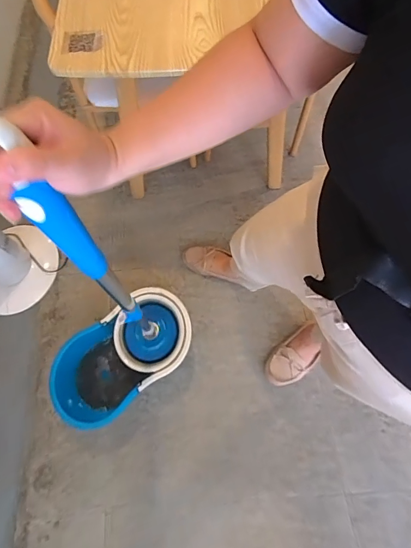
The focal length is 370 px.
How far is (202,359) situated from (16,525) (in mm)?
589

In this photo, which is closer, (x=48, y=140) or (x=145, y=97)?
(x=48, y=140)

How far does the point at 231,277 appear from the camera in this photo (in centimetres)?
115.1

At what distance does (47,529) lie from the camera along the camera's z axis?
111.5 cm

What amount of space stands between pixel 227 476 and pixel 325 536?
0.241 metres

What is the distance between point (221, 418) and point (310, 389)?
0.838 feet

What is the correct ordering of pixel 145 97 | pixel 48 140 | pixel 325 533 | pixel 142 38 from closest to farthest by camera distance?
pixel 48 140 < pixel 142 38 < pixel 145 97 < pixel 325 533

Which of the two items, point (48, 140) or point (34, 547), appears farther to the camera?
point (34, 547)

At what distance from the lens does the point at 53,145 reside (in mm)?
217

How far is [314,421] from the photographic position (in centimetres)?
115.6

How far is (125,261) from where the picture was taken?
3.983 ft

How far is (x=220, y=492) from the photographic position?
3.751ft

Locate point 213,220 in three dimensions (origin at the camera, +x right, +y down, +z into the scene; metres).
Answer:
(0.020, -0.221, 1.257)

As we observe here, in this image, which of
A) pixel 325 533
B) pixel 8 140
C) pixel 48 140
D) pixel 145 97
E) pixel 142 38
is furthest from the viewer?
pixel 325 533

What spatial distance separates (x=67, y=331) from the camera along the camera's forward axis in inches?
47.01

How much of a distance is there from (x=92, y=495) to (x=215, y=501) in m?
0.308

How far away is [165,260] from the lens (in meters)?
1.242

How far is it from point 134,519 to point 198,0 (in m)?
1.235

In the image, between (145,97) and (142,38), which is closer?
(142,38)

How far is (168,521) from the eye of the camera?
1.133 meters

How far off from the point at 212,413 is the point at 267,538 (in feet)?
0.888

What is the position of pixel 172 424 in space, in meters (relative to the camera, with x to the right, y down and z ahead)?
(-0.101, 0.348, 1.157)

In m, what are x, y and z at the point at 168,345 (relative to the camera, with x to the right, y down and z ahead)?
(-0.104, 0.140, 1.037)
